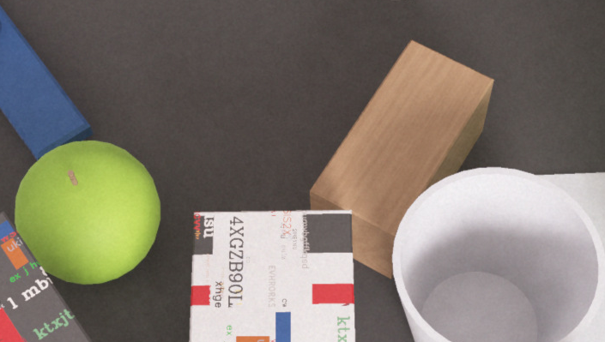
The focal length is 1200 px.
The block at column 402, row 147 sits 52.7 centimetres from the camera.
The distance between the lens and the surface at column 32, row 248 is 52.1 centimetres.
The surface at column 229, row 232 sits 48.6 centimetres from the camera.
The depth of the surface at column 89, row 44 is 61.6 centimetres.
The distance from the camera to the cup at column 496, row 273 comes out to 54.8 centimetres.
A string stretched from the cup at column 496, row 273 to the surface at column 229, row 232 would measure 13.4 centimetres.
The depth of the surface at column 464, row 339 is 53.5 centimetres.
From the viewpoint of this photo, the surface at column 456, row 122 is 53.2 centimetres away.
